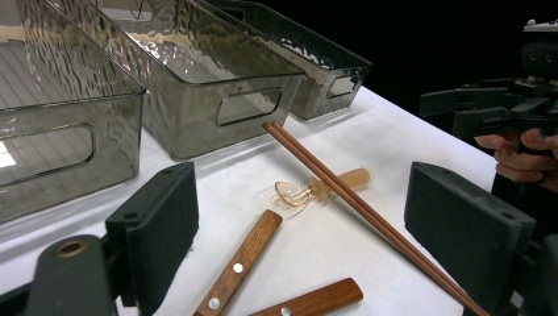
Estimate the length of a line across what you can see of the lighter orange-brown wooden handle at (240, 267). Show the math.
True size ~ 1.3 cm
Opposite edges: (230, 260), (248, 272)
Apparent size = sqrt((248 - 230)**2 + (272 - 260)**2) = 22 px
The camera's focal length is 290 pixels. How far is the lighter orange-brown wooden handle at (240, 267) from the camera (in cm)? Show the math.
Depth = focal length * true size / apparent size = 290 * 1.3 / 22 = 17.1 cm
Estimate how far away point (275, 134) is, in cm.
29.3
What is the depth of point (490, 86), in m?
0.315
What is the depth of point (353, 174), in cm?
29.7
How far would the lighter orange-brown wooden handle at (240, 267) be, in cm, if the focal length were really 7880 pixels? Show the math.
Depth = focal length * true size / apparent size = 7880 * 1.3 / 22 = 465.6 cm
